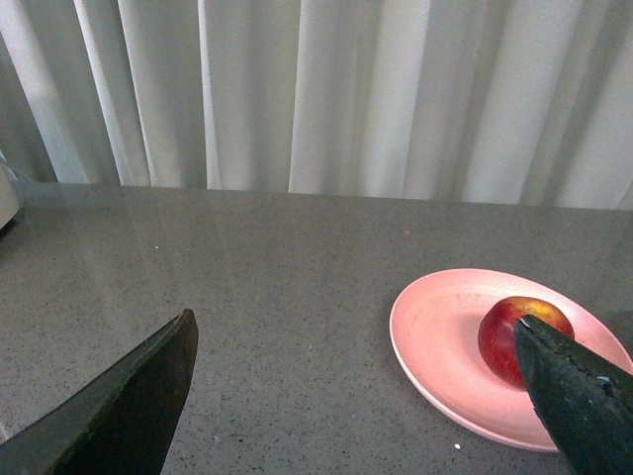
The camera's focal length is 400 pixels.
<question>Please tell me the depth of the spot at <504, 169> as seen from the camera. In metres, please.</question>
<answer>Estimated at 0.677 m.</answer>
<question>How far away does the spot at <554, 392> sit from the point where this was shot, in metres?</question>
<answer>Approximately 0.085 m.</answer>
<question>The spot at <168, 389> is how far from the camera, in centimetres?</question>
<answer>The spot at <168, 389> sits about 8.5 cm away.</answer>
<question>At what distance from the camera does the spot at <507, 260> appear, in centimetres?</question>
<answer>The depth is 55.6 cm.</answer>
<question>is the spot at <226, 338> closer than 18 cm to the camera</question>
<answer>Nope.</answer>
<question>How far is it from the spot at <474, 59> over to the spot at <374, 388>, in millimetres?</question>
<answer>About 512 mm.</answer>
